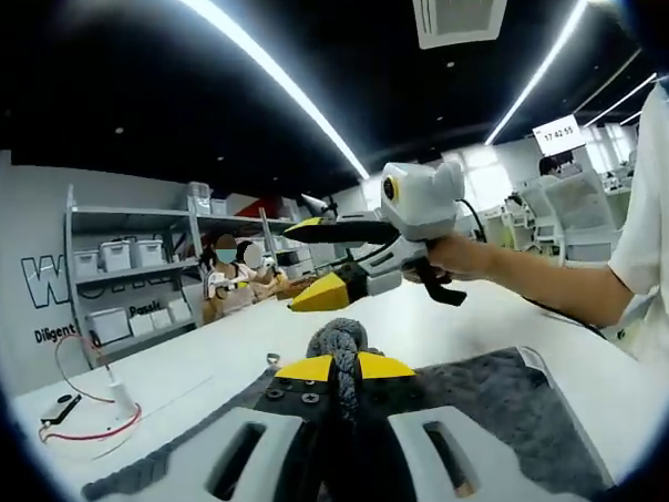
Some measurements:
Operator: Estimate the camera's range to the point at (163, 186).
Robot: approximately 250.4 centimetres
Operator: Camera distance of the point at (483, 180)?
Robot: approximately 440.6 centimetres
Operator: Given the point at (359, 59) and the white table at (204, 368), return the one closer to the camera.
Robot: the white table at (204, 368)
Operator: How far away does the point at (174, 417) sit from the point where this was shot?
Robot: approximately 19.4 centimetres
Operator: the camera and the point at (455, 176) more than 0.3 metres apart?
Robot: no
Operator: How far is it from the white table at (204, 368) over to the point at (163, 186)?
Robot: approximately 318.5 centimetres
